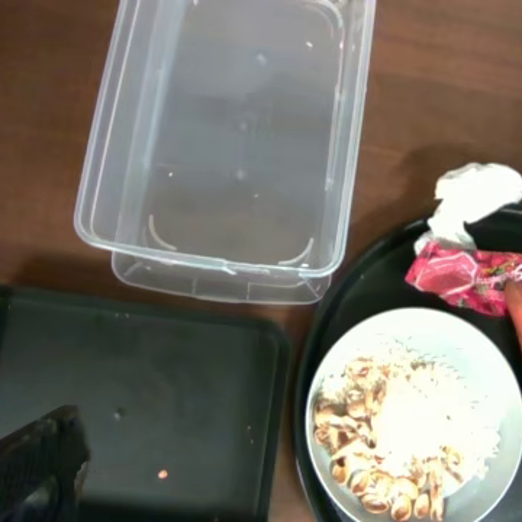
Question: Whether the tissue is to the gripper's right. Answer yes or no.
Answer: yes

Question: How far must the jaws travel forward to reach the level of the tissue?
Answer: around 32.5 cm

